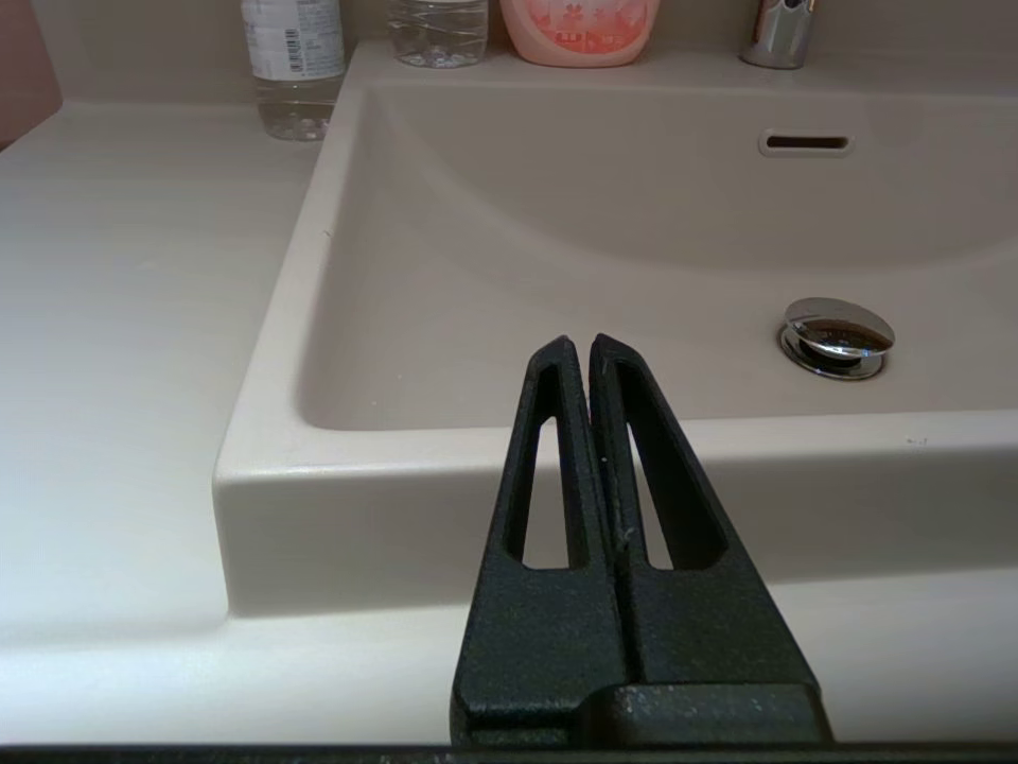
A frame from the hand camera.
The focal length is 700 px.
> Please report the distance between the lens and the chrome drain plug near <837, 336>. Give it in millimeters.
about 414 mm
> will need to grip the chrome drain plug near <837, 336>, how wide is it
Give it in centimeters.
about 6.5 cm
